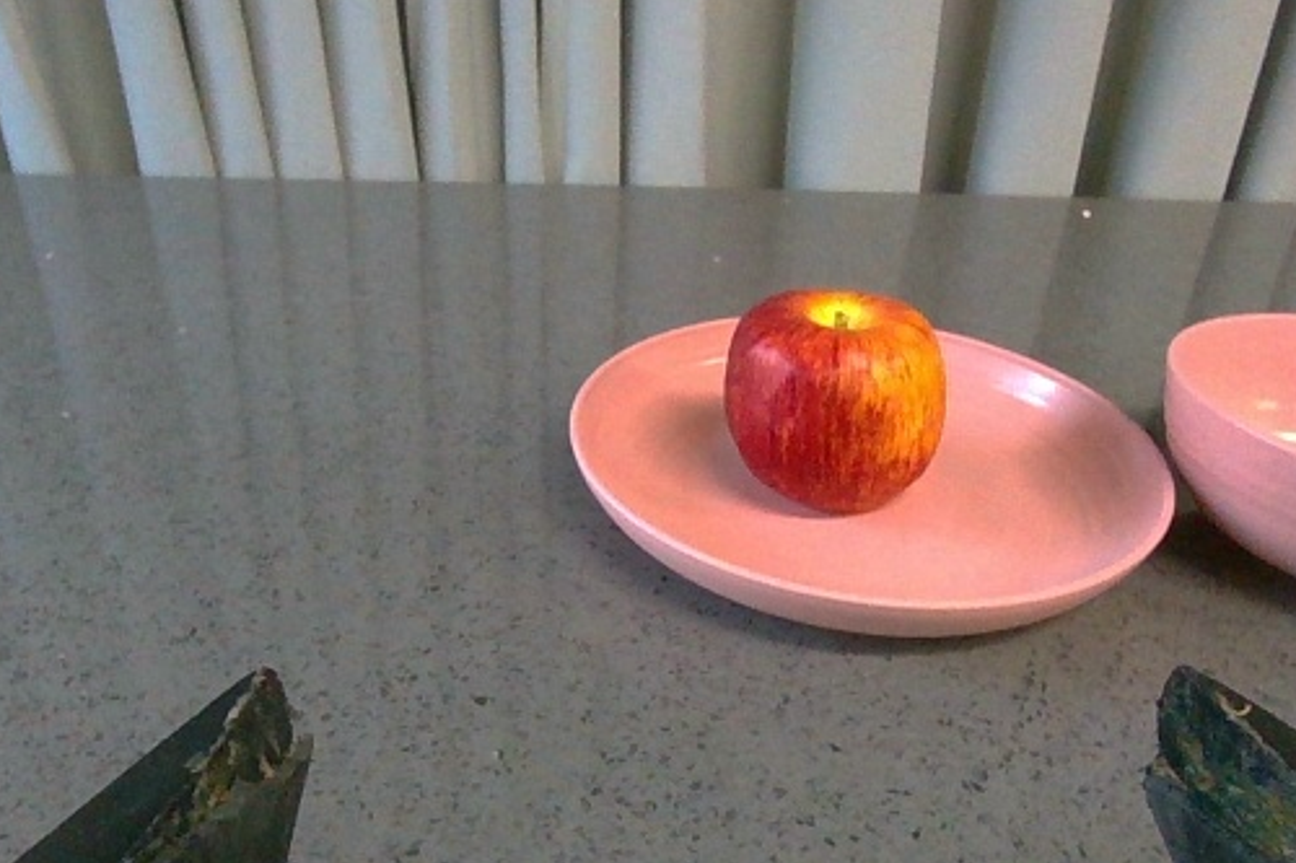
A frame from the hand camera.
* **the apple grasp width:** 2.7 inches.
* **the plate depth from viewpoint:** 13.1 inches.
